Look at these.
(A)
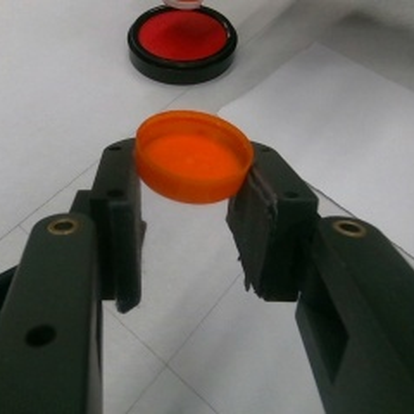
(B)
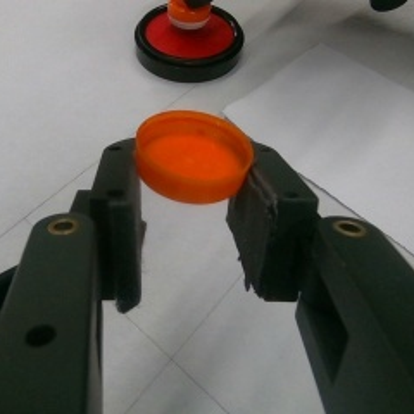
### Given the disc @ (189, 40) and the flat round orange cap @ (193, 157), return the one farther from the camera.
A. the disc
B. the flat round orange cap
A

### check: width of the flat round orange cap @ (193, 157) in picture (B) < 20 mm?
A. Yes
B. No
B

